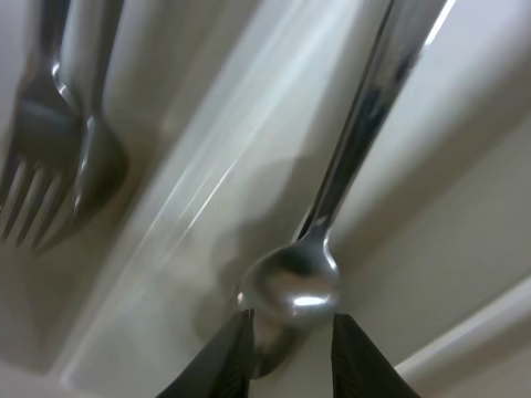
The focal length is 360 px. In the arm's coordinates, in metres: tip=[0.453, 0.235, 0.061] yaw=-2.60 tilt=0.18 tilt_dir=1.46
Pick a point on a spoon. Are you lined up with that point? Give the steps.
Spoon: pixel (290, 281)
Spot straight below the gripper: (306, 202)
Gap right in the image ≈ -0.003 m
Gap up in the image ≈ -0.025 m
Image right, in the arm's axes = (cos(yaw), sin(yaw)) = (cos(-2.60), sin(-2.60)) = (-0.857, -0.516)
Image up, in the arm's axes = (-sin(yaw), cos(yaw)) = (0.516, -0.857)
Move = gap right * image right + gap up * image up = -0.003 * (-0.857, -0.516) + (-0.025) * (0.516, -0.857) = (-0.010, 0.023) m
New position = tip + move = (0.453, 0.235) + (-0.010, 0.023) = (0.443, 0.258) m
Distance to move = sqrt((-0.010)^2 + 0.023^2) = 0.025 m
Lined up (within 0.02 m)? 0.025 >= 0.02, so no
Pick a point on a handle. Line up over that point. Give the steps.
Handle: pixel (414, 18)
Spot straight below the gripper: (306, 202)
Gap right in the image ≈ 0.031 m
Gap up in the image ≈ 0.069 m
Image right, in the arm's axes = (cos(yaw), sin(yaw)) = (cos(-2.60), sin(-2.60)) = (-0.857, -0.516)
Image up, in the arm's axes = (-sin(yaw), cos(yaw)) = (0.516, -0.857)
Move = gap right * image right + gap up * image up = 0.031 * (-0.857, -0.516) + 0.069 * (0.516, -0.857) = (0.009, -0.075) m
New position = tip + move = (0.453, 0.235) + (0.009, -0.075) = (0.462, 0.160) m
Distance to move = sqrt(0.009^2 + (-0.075)^2) = 0.076 m
Lined up before the move (within 0.02 m)? 0.076 >= 0.02, so no
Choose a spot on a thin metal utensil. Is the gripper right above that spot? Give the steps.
Thin metal utensil: pixel (44, 145)
Spot straight below the gripper: (306, 202)
Gap right in the image ≈ -0.098 m
Gap up in the image ≈ 0.025 m
Image right, in the arm's axes = (cos(yaw), sin(yaw)) = (cos(-2.60), sin(-2.60)) = (-0.857, -0.516)
Image up, in the arm's axes = (-sin(yaw), cos(yaw)) = (0.516, -0.857)
Move = gap right * image right + gap up * image up = -0.098 * (-0.857, -0.516) + 0.025 * (0.516, -0.857) = (0.097, 0.029) m
New position = tip + move = (0.453, 0.235) + (0.097, 0.029) = (0.550, 0.264) m
Distance to move = sqrt(0.097^2 + 0.029^2) = 0.101 m
Lined up (within 0.02 m)? 0.101 >= 0.02, so no
